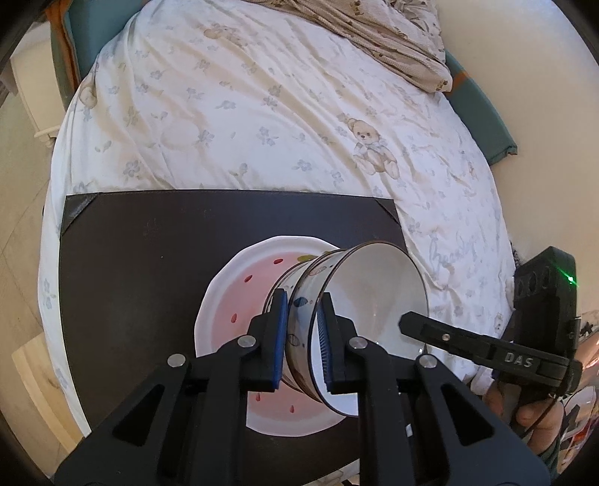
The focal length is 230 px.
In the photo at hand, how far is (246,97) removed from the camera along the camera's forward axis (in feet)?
1.000

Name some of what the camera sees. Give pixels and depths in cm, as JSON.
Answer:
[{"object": "bowl", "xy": [378, 295], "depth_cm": 17.2}, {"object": "dark mat", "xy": [124, 269], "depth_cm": 17.5}, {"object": "bed", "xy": [262, 112], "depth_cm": 31.0}]

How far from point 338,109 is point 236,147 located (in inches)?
9.30

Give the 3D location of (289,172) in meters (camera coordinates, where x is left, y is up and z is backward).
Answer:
(0.016, 0.092, -0.301)

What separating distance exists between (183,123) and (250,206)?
15.1 cm

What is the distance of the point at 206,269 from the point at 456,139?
3.098 feet

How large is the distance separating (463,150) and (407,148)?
1.584 ft

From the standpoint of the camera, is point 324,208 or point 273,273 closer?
point 273,273

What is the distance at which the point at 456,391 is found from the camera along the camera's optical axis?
0.160 ft

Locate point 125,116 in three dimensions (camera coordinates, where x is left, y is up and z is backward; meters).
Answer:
(0.231, 0.164, -0.203)

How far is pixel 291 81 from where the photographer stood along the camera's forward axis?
0.361 metres

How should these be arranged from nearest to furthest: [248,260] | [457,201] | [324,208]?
[248,260], [324,208], [457,201]

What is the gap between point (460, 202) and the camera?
0.508m

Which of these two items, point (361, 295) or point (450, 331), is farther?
point (361, 295)

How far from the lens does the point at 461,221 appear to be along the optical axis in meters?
0.473

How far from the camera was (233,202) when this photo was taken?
0.251 meters

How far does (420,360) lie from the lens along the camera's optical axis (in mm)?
66

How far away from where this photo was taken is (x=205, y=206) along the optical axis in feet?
0.772
